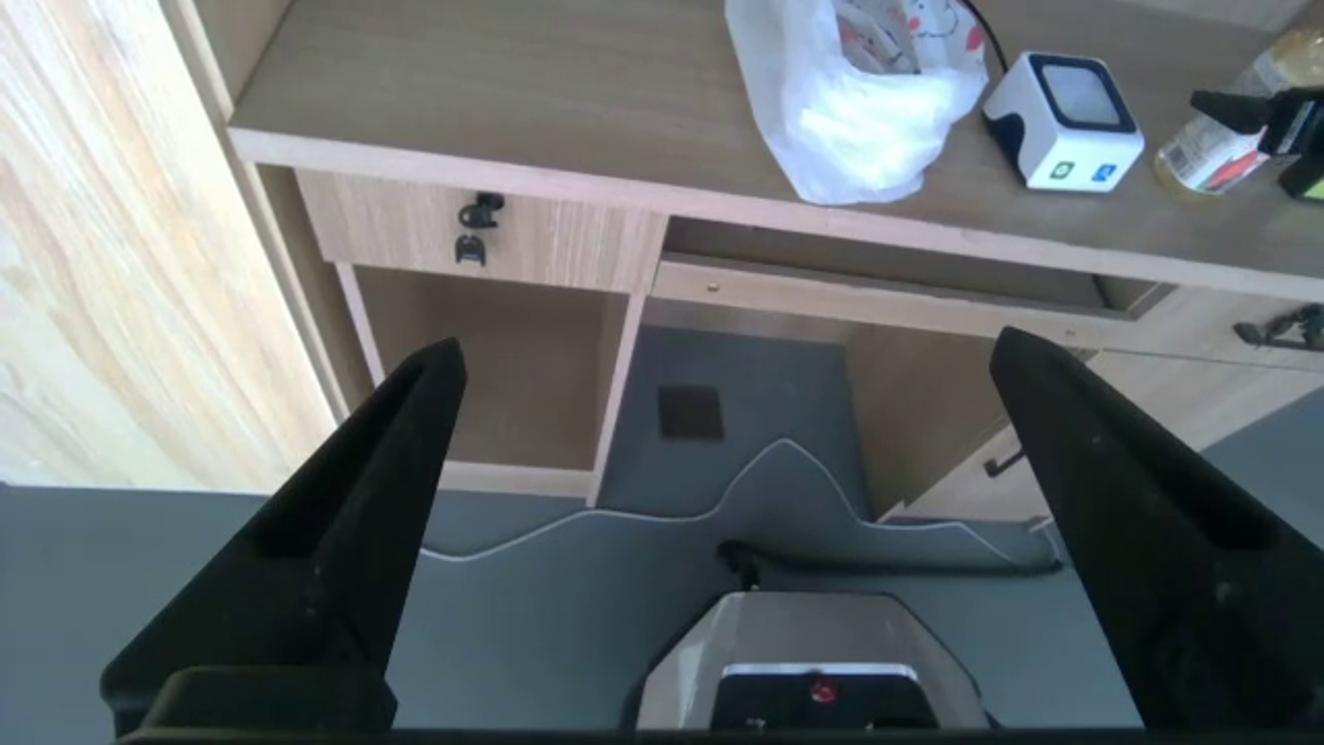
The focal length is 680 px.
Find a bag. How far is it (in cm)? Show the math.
Position in the image: (838, 121)
Edges: (751, 102), (975, 102)
Span in pixels = 975 − 751 = 224 px
Physical span ≈ 16.6 cm
Distance = focal length × physical span / span in pixels = 680 × 16.6 / 224 = 50.4 cm
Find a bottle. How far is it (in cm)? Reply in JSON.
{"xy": [1211, 156], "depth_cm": 61.8}
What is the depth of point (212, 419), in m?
0.79
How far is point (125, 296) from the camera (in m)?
0.61
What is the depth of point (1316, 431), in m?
1.60
